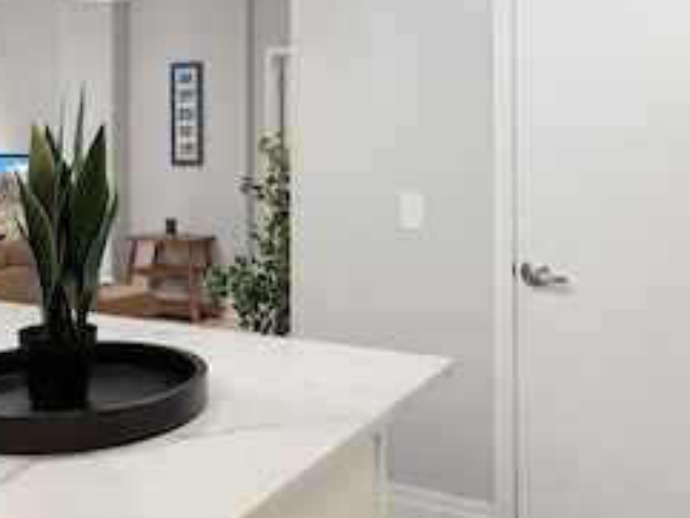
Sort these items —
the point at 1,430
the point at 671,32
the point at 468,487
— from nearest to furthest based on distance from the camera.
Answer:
the point at 1,430 → the point at 671,32 → the point at 468,487

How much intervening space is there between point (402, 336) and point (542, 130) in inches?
31.9

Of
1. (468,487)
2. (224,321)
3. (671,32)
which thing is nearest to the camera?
(671,32)

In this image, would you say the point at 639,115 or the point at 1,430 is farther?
the point at 639,115

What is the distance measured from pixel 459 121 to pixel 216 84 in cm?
369

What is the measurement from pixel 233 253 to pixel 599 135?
3.97 meters

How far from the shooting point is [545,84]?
2.57 metres

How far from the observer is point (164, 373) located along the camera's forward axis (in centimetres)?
143

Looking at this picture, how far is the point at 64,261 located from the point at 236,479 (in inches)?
16.0

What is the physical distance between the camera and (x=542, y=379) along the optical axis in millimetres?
2699

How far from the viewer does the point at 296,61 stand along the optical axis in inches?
115

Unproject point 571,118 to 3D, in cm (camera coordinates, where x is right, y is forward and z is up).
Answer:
(67, 256, 43)

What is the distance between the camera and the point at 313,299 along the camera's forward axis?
9.86 ft

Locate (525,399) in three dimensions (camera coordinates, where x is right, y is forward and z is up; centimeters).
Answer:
(54, 273, -41)

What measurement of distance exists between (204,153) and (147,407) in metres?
5.16

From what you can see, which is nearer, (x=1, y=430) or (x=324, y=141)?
(x=1, y=430)

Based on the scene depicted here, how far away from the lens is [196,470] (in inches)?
42.6

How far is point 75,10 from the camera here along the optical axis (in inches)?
246

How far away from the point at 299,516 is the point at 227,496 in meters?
0.22

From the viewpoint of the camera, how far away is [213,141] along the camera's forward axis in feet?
20.1

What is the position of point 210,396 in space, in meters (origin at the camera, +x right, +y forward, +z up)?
(-0.22, 1.38, -0.21)

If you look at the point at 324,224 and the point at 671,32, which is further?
the point at 324,224

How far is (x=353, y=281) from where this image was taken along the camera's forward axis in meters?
2.94
